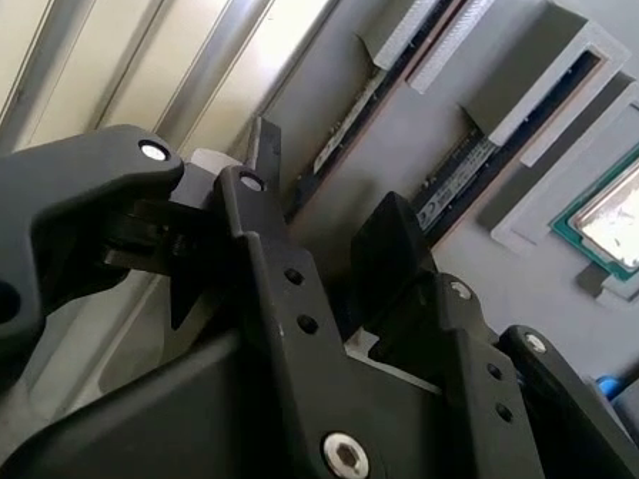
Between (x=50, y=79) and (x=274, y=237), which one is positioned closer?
(x=274, y=237)

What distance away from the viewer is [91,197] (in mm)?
88

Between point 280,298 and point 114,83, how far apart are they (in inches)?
4.13

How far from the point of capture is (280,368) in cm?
7.2

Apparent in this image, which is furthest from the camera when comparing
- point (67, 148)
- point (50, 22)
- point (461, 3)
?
point (50, 22)

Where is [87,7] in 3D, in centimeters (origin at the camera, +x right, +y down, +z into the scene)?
(-6.2, -6.2, 14.5)

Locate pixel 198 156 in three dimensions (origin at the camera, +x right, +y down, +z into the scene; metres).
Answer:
(-0.028, -0.020, 0.130)

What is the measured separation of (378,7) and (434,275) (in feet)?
0.234

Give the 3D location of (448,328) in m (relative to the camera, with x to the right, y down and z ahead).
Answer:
(0.025, 0.017, 0.112)

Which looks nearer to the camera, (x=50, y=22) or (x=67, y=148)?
(x=67, y=148)

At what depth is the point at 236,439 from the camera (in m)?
0.068

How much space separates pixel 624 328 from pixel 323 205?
0.402ft

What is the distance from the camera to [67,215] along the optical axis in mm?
83

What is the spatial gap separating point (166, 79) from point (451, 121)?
8.3 cm

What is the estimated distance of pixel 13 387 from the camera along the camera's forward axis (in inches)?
2.52

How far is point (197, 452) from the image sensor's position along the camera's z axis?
64mm

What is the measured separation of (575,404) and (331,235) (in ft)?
0.304

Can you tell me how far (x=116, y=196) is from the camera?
0.096 metres

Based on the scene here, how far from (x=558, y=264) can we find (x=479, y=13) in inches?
3.98

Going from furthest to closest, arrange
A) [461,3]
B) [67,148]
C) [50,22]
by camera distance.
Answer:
[50,22]
[461,3]
[67,148]

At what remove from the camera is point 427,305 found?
123 millimetres

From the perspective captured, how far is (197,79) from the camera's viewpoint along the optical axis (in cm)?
15.7
